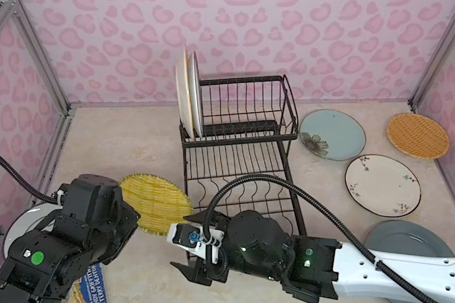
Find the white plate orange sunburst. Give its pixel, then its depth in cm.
(196, 110), 91.7 cm
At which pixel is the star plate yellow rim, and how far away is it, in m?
(182, 74), 0.725 m
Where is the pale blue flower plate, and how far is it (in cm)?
(334, 135), 113.2 cm
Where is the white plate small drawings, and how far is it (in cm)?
(380, 184), 102.4 cm
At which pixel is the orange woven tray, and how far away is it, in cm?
(419, 136), 112.7 cm
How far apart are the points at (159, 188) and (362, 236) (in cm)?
52.0
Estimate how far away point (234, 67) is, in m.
1.160
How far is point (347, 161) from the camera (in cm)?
106.4
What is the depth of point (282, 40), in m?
1.085
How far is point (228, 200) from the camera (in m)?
0.980
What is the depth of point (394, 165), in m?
1.060
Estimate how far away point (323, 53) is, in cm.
112.6
